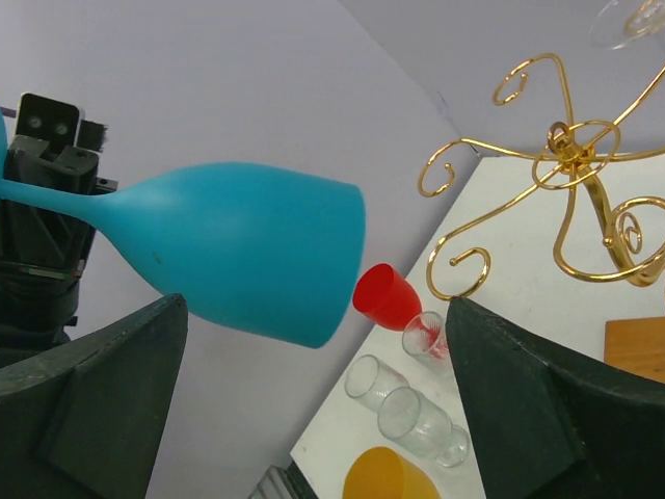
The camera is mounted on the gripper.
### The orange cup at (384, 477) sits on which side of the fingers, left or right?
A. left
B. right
B.

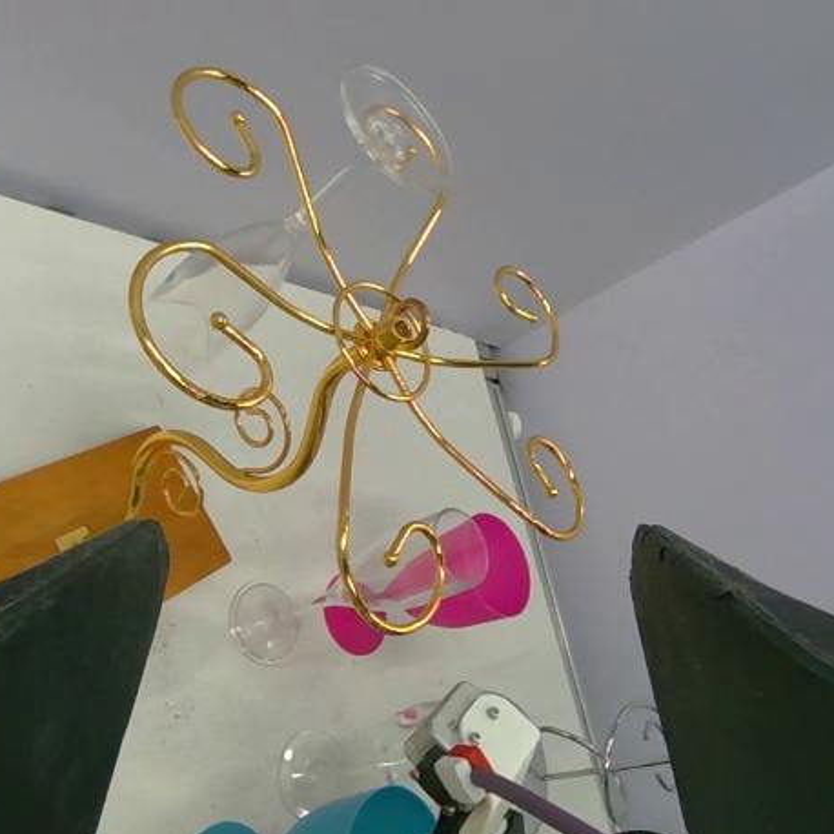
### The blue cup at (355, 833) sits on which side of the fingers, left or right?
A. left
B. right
A.

